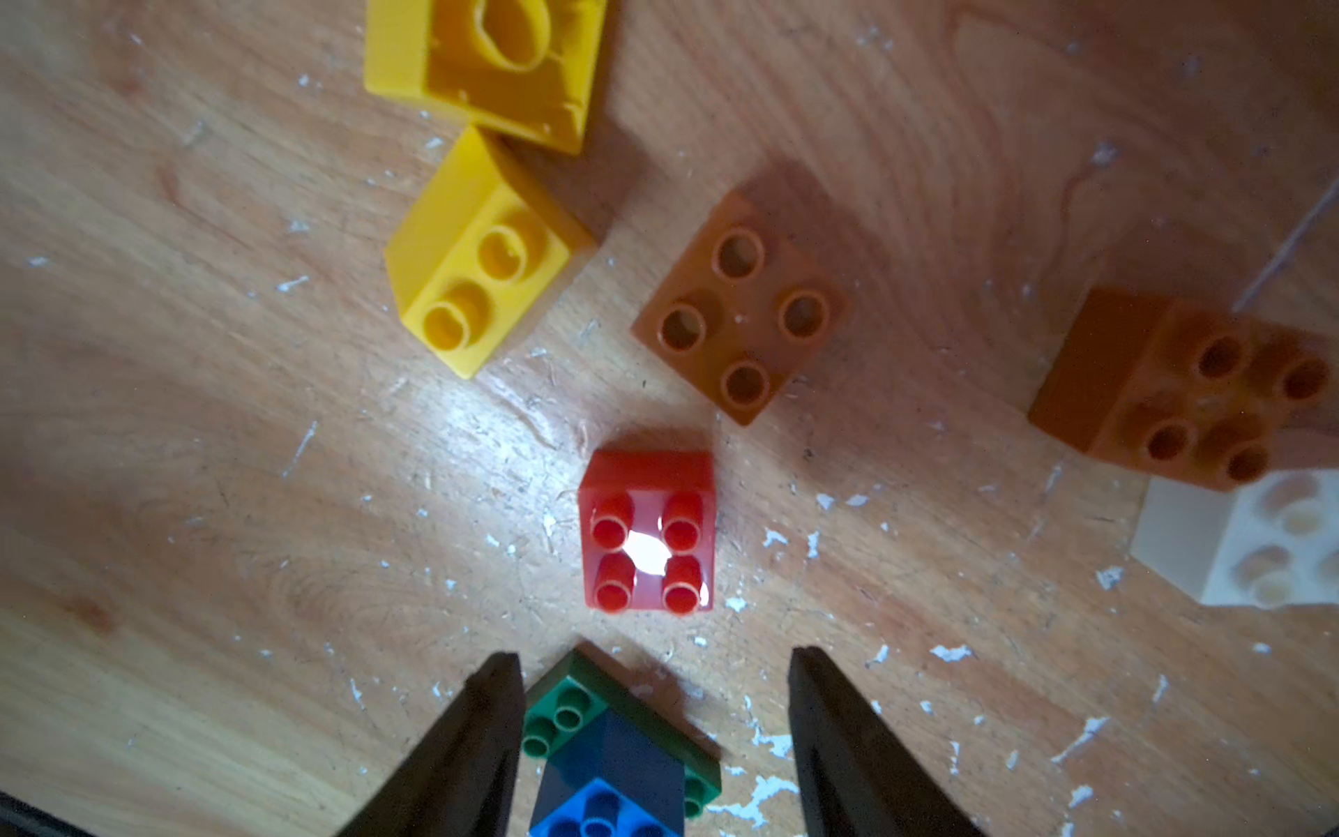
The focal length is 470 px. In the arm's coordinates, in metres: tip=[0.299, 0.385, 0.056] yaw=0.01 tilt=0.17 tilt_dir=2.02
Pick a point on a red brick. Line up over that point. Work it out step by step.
Red brick: pixel (647, 532)
Going straight down, the gripper lands at: (663, 611)
Offset right in the image ≈ -0.004 m
Offset up in the image ≈ 0.018 m
Image right, in the arm's axes = (cos(yaw), sin(yaw)) = (cos(0.01), sin(0.01)) = (1.000, 0.010)
Image up, in the arm's axes = (-sin(yaw), cos(yaw)) = (-0.010, 1.000)
Move = offset right × image right + offset up × image up = -0.004 × (1.000, 0.010) + 0.018 × (-0.010, 1.000) = (-0.004, 0.018) m
New position = tip + move = (0.299, 0.385) + (-0.004, 0.018) = (0.295, 0.403) m
Distance to move = √((-0.004)² + 0.018²) = 0.018 m
Lined up before moving (within 0.02 m)? 0.018 < 0.02, so yes
